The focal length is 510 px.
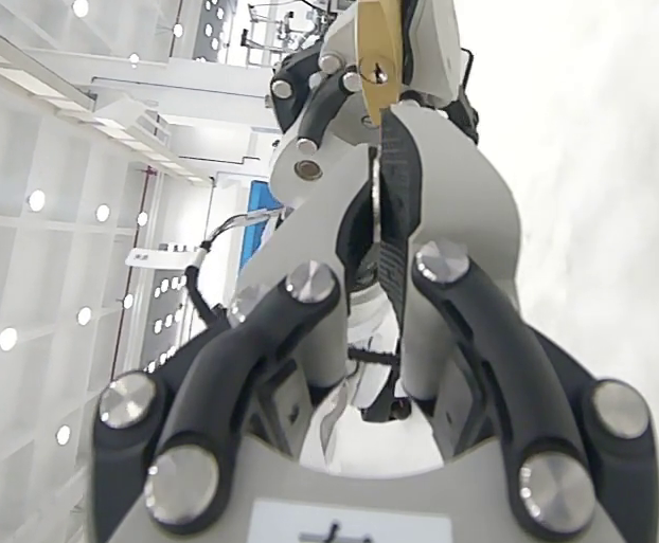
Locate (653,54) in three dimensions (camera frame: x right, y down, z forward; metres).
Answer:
(0.160, -0.103, 0.221)

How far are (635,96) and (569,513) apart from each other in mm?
243

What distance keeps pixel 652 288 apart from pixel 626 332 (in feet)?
0.106

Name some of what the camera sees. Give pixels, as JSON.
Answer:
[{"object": "thin key", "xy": [375, 200]}]

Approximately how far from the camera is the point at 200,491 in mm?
71

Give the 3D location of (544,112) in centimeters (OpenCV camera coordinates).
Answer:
(15.6, -11.1, 33.9)

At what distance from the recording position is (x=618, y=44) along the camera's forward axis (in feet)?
0.815

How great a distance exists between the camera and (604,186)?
272 millimetres

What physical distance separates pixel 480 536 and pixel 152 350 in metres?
6.953

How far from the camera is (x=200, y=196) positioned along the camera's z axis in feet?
21.608

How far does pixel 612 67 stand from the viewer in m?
0.254

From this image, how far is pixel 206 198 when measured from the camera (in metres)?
6.585

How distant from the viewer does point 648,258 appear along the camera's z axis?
0.238 m

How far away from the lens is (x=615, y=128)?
0.257 m
